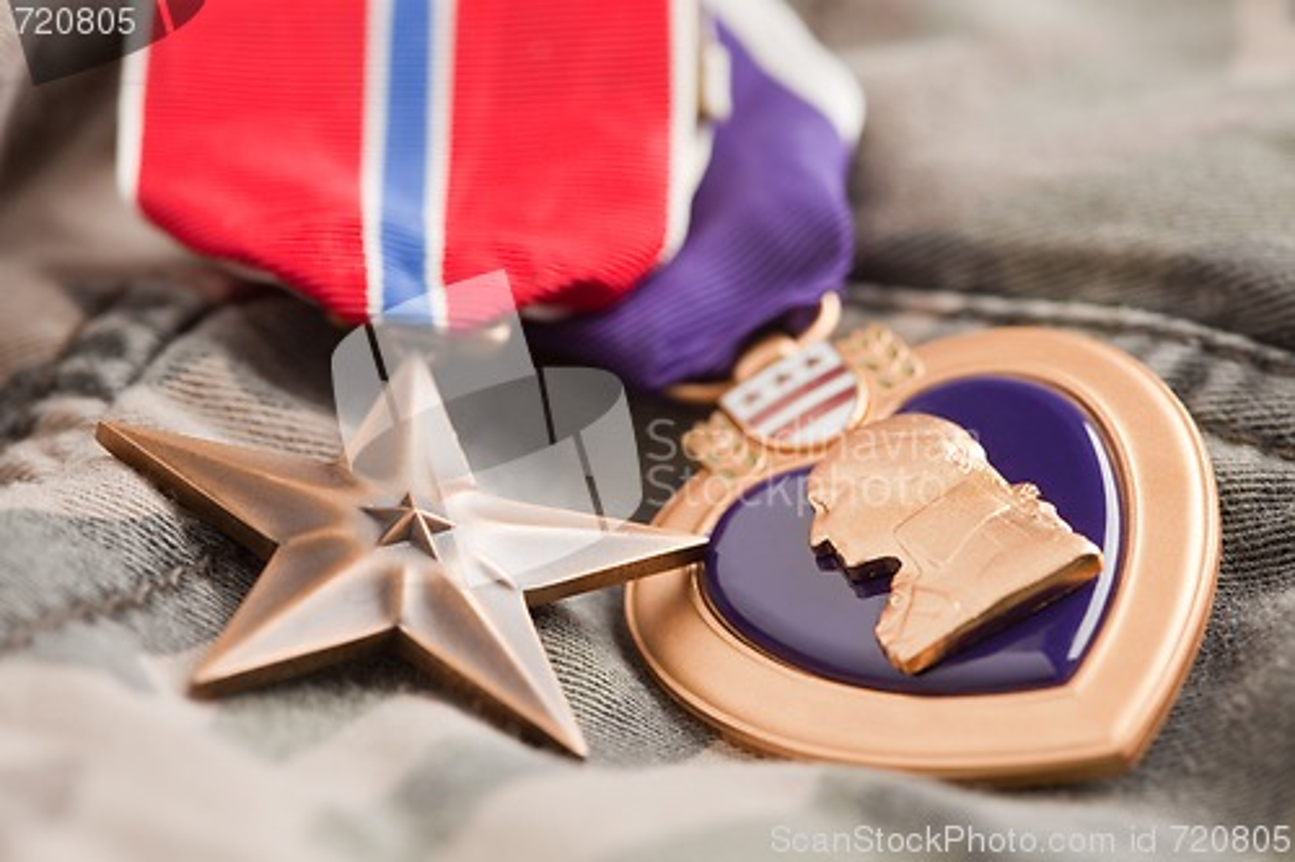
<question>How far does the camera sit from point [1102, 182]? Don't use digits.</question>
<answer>one hundred sixty-one millimetres</answer>
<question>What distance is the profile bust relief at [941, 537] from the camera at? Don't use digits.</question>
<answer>one hundred twenty-seven millimetres</answer>
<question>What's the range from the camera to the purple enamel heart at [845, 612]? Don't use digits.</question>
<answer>one hundred twenty-seven millimetres</answer>
